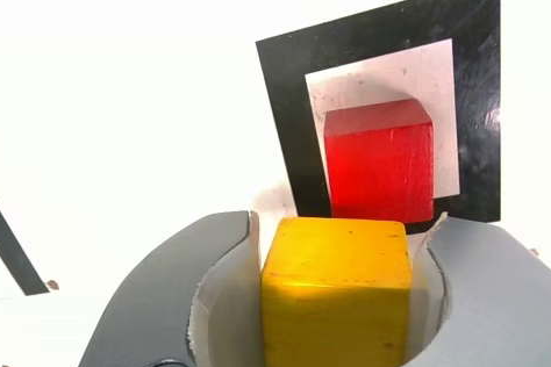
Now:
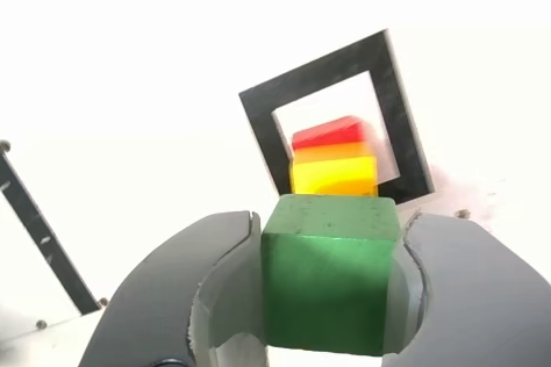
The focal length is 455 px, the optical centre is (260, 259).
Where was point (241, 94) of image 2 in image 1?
[259, 43]
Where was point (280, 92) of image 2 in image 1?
[319, 50]
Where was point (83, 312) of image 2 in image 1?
[27, 292]
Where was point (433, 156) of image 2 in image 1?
[512, 173]
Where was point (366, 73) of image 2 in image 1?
[448, 43]
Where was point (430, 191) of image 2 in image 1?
[499, 217]
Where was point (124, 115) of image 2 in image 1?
[91, 49]
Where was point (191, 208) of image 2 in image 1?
[173, 190]
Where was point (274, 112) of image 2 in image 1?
[305, 78]
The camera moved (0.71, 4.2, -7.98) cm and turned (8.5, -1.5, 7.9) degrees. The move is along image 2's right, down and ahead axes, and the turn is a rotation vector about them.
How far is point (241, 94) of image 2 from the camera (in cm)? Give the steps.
Same point in image 1: (259, 43)
Lens distortion: small
Corrected for the turn = (259, 43) rotated by (-8.5, 1.5, -7.9) degrees = (247, 122)
Parallax in y = 122 - 94 = 28 px
Pixels from centre = 122 - 259 = -137 px
Depth = (focal length × move down - pixels from centre × move ahead) / parallax = (455 × 4.2 - (-137) × (-7.98)) / 28 = (1911 - 1093.26) / 28 = 817.74 / 28 = 29.2 cm
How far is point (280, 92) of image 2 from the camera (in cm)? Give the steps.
Same point in image 1: (319, 50)
Lens distortion: small
Corrected for the turn = (319, 50) rotated by (-8.5, 1.5, -7.9) degrees = (304, 120)
Parallax in y = 120 - 92 = 28 px
Pixels from centre = 120 - 259 = -139 px
Depth = (focal length × move down - pixels from centre × move ahead) / parallax = (455 × 4.2 - (-139) × (-7.98)) / 28 = (1911 - 1109.22) / 28 = 801.78 / 28 = 28.6 cm
